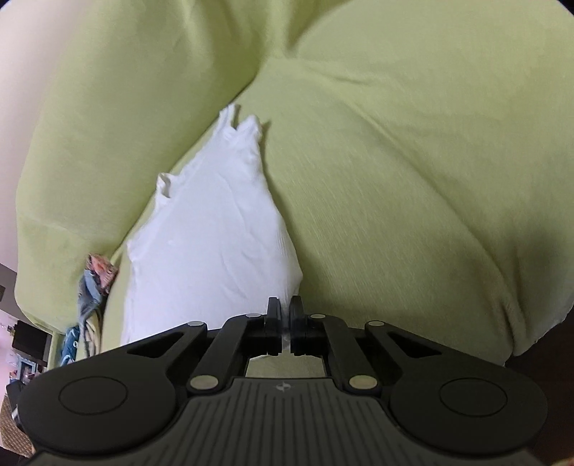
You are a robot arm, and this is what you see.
1. From the camera, how far is the surface at (118, 294)? Give it in cm.
53.5cm
2. From the camera, how far is the surface at (107, 174)? Give it in cm.
57.9cm
3. From the camera, how far is the surface at (456, 149)? Give it in cm.
15.9cm
4. From the camera, how far is the surface at (169, 364)? Give it in cm.
6.1cm
